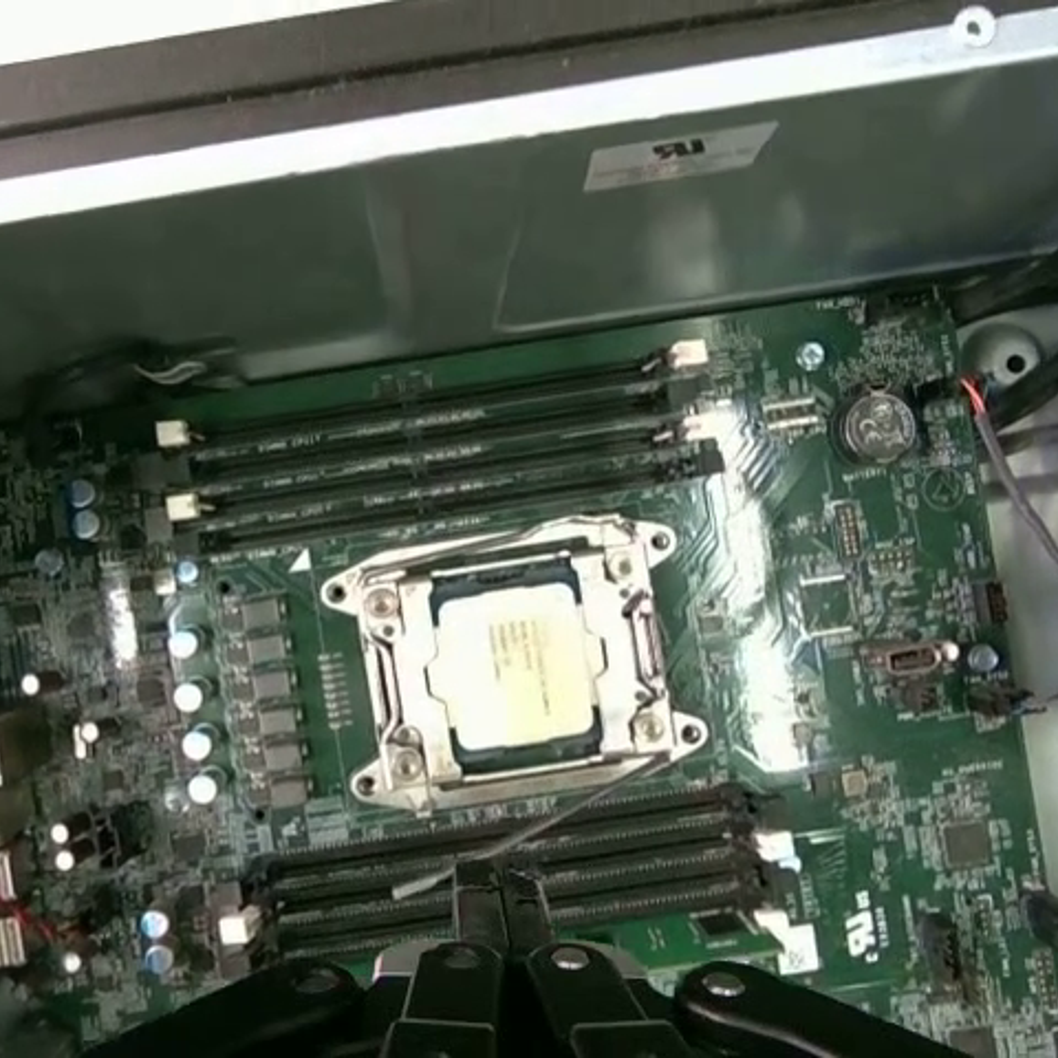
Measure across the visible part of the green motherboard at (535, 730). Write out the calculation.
True size ≈ 28.4 cm
Edge pixels: (33, 798), (1007, 668)
Size in pixels = √((1007 − 33)² + (798 − 668)²) = 983 px
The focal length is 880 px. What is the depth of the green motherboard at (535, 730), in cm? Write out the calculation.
Distance = focal length × true size / size in pixels = 880 × 28.4 / 983 = 25.4 cm
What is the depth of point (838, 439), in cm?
25.1
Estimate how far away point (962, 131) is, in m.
0.151
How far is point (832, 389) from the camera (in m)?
0.253
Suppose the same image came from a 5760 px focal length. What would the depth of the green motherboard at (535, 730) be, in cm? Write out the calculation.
Distance = focal length × true size / size in pixels = 5760 × 28.4 / 983 = 166.4 cm
